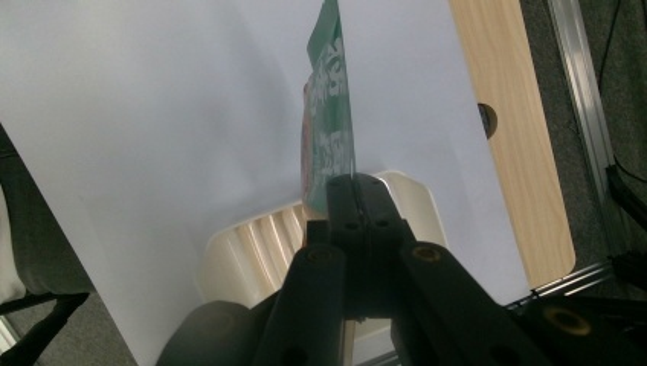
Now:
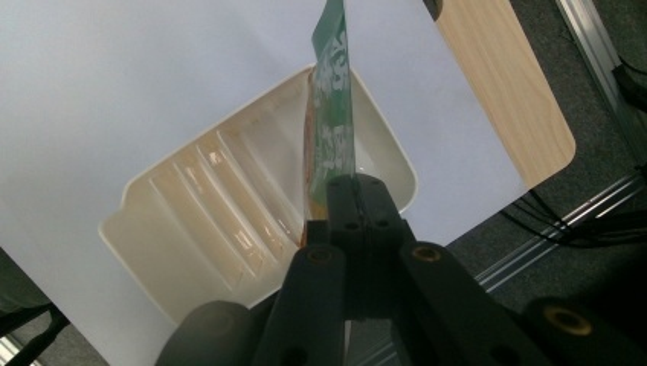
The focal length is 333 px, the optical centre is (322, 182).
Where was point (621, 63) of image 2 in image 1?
[615, 163]
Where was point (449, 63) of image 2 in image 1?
[492, 178]
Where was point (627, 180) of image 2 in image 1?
[599, 267]
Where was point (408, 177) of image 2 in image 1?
hidden
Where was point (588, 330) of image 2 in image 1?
on the gripper
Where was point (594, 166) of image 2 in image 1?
hidden
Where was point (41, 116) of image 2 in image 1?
[142, 151]
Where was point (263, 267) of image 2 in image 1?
hidden
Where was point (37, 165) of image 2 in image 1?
[126, 190]
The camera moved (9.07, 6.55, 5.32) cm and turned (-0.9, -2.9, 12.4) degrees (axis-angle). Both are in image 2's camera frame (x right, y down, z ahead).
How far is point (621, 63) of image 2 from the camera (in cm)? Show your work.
Match in image 1: (615, 163)
Lens distortion: small
With the camera's turn undone = (615, 163) rotated by (0.9, 2.9, -12.4) degrees = (635, 89)
Parallax in y = 89 - 63 = 26 px
Pixels from centre = 89 - 182 = -93 px
Depth = (focal length * move down - pixels from centre * move ahead) / parallax = (333 * 6.55 - (-93) * 5.32) / 26 = (2181.15 - (-494.76)) / 26 = 2675.91 / 26 = 102.9 cm
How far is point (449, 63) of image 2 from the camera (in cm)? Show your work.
Match in image 1: (492, 178)
Lens distortion: small
With the camera's turn undone = (492, 178) rotated by (0.9, 2.9, -12.4) degrees = (508, 133)
Parallax in y = 133 - 63 = 70 px
Pixels from centre = 133 - 182 = -49 px
Depth = (focal length * move down - pixels from centre * move ahead) / parallax = (333 * 6.55 - (-49) * 5.32) / 70 = (2181.15 - (-260.68)) / 70 = 2441.83 / 70 = 34.9 cm
